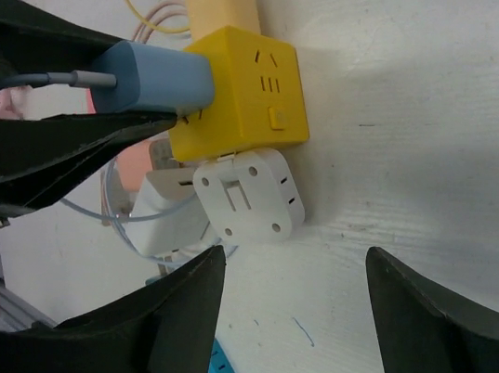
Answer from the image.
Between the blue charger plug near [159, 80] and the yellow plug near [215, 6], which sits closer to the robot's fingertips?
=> blue charger plug
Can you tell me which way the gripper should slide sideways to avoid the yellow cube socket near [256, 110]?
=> right
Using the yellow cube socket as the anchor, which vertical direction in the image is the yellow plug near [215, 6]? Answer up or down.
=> up
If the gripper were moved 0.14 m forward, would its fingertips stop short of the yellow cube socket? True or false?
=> False.
